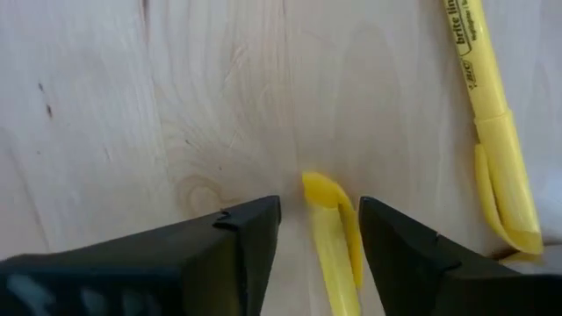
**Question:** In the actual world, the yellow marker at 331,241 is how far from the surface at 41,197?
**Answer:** ~9.4 centimeters.

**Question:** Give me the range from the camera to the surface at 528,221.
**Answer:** ~10.6 centimeters.

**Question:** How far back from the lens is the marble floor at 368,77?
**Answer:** I'd need a view that shows the marble floor, and this one doesn't.

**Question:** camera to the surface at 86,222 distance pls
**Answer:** ~9.2 centimeters.

